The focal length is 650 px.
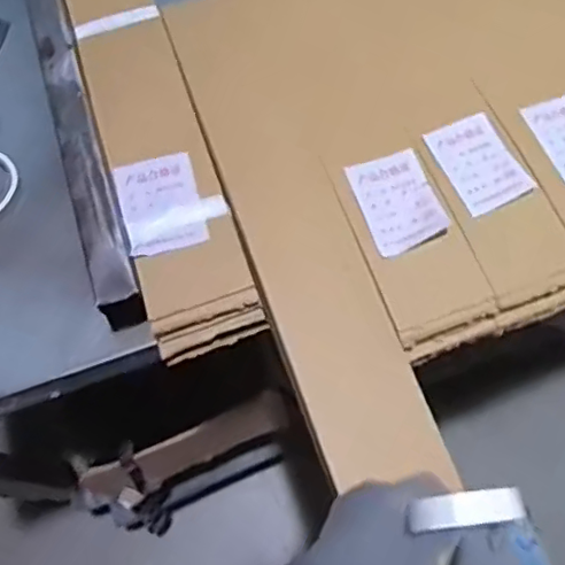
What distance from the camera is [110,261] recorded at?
60.4 cm

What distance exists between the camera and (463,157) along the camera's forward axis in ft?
2.158

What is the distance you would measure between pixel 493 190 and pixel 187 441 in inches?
23.58

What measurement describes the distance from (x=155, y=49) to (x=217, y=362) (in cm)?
46.7

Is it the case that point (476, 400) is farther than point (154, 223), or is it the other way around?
point (476, 400)

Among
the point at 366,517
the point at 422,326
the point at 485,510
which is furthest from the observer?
the point at 422,326

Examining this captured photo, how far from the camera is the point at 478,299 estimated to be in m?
0.617

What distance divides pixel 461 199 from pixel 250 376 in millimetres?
465

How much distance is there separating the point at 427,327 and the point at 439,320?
0.013 metres

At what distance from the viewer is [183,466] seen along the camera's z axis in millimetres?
1084

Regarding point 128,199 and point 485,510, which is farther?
point 128,199

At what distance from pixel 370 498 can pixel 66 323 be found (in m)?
0.320

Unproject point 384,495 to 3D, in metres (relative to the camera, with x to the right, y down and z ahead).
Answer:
(0.079, 0.159, 0.530)

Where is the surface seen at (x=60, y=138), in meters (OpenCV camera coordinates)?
(-0.220, -0.146, 0.644)

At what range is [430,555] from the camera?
523 millimetres

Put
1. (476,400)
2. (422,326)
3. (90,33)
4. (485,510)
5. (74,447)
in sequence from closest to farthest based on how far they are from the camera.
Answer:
(485,510) → (422,326) → (90,33) → (74,447) → (476,400)

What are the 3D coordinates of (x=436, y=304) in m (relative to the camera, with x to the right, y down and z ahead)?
(0.146, 0.018, 0.617)

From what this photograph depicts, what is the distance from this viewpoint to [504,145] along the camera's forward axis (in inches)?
26.06

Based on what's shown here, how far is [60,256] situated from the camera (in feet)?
2.152

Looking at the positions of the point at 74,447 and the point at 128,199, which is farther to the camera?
the point at 74,447

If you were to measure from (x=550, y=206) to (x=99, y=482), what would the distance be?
0.749 metres

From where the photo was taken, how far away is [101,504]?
127.3 centimetres

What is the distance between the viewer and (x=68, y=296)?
2.120 feet
